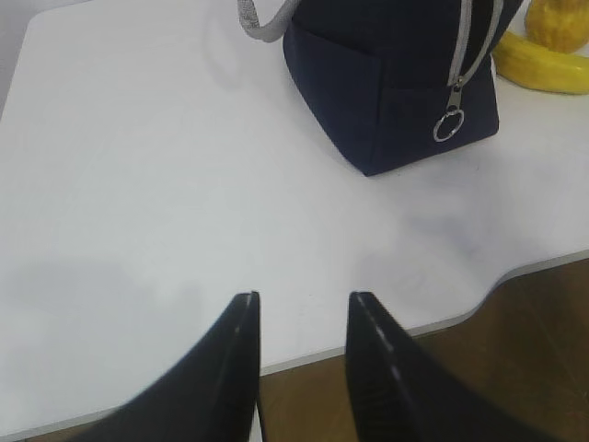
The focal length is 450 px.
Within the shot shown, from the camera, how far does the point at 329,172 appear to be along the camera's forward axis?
430mm

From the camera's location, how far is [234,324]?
97 millimetres

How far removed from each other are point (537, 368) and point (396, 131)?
0.957 meters

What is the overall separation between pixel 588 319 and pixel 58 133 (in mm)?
1218

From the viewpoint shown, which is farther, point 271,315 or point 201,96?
point 201,96

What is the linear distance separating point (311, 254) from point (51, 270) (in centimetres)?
22.5

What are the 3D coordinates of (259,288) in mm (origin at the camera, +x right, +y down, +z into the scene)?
(-28, 67, 365)

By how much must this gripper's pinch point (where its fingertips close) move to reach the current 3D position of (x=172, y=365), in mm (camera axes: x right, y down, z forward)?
(-92, 85, 213)

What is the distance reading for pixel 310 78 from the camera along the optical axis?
0.411 meters

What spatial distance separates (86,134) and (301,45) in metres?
0.263

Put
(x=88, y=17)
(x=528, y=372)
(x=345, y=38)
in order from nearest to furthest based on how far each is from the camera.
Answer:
(x=345, y=38) → (x=88, y=17) → (x=528, y=372)

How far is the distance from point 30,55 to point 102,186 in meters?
0.288

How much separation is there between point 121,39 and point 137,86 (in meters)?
0.112

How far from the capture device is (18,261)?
0.403m

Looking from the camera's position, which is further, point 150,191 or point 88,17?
point 88,17

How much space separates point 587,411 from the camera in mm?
1010

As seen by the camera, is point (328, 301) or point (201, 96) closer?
point (328, 301)

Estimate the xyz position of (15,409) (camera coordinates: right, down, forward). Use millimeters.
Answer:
(-199, 144, 324)

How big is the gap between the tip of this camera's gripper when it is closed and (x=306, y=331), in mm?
228

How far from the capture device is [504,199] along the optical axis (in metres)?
0.390

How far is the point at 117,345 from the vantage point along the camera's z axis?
34.7 cm

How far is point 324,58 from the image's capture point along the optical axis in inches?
14.84

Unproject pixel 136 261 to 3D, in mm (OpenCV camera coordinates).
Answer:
(-136, 47, 392)

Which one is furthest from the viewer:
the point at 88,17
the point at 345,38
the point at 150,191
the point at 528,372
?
the point at 528,372

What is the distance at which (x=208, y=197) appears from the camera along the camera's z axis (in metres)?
0.428

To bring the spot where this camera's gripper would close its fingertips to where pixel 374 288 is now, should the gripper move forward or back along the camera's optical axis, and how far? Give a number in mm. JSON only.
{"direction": "forward", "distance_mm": 234}

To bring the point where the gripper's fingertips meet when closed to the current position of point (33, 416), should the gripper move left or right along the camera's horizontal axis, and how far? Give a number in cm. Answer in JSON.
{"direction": "left", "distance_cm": 18.6}
